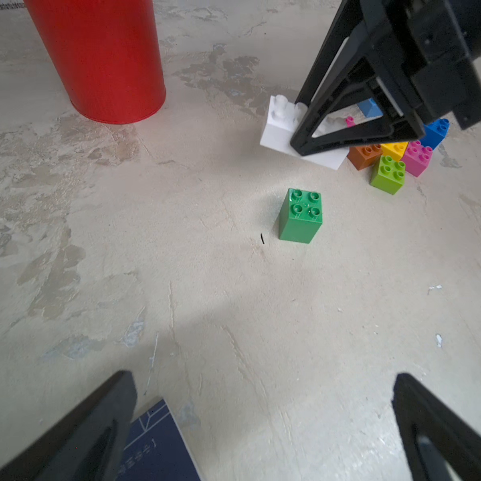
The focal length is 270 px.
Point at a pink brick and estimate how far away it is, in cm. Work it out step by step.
Location: (417, 157)
Opposite edges: (409, 173), (423, 146)
Size in pixels = √((423 − 409)² + (173 − 146)²) = 30 px
Actual size ≈ 3.6 cm
Depth = focal length × actual size ÷ size in pixels = 270 × 3.6 ÷ 30 = 32.4 cm
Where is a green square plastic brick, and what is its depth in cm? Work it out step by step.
Location: (302, 206)
Opposite edges: (297, 241), (305, 190)
Size in pixels = √((305 − 297)² + (241 − 190)²) = 52 px
Actual size ≈ 4.6 cm
Depth = focal length × actual size ÷ size in pixels = 270 × 4.6 ÷ 52 = 23.9 cm
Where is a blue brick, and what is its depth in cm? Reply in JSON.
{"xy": [433, 139], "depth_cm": 34.5}
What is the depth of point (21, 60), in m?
0.328
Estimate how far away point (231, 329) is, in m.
0.220
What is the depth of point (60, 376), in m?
0.187
